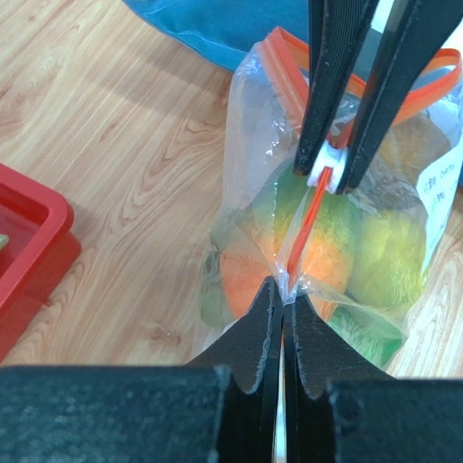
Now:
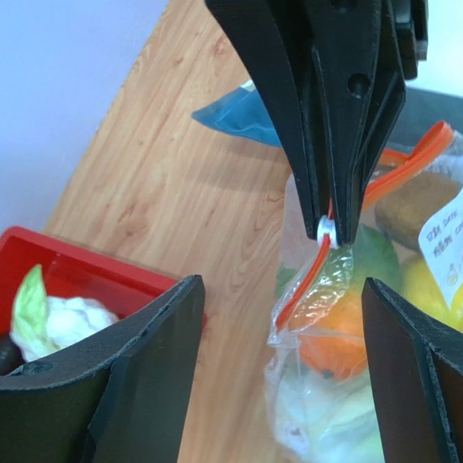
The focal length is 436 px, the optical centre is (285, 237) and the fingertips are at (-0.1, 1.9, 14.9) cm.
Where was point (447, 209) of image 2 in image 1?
[445, 161]
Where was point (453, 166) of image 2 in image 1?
[439, 118]
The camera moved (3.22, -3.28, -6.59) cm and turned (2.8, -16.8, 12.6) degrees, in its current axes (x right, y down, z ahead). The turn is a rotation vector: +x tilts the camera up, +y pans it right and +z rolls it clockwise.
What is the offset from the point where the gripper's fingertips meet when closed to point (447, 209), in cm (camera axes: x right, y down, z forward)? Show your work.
Match in image 1: (445, 161)
Lens distortion: small
Corrected for the turn = (445, 161) rotated by (-2.8, 16.8, -12.6) degrees = (586, 119)
Disparity in x = 586 - 447 = 139 px
Pixels from centre = 586 - 285 = 301 px
Depth = (focal length · move right - pixels from centre · move ahead) / disparity = (436 · 3.22 - 301 · (-6.59)) / 139 = (1403.92 - (-1983.59)) / 139 = 3387.51 / 139 = 24.4 cm
Right of the camera = (x - centre x) · depth / focal length = (447 - 285) · 24.4 / 436 = 9.1 cm
Down from the camera = (y - centre y) · depth / focal length = (209 - 237) · 24.4 / 436 = -1.6 cm
From the fingertips = (right, down, depth) - fingertips = (9.1, -1.6, 24.4) - (-0.1, 1.9, 14.9) = (9.2, -3.5, 9.5) cm
Would the fingertips close on that exact spot? no
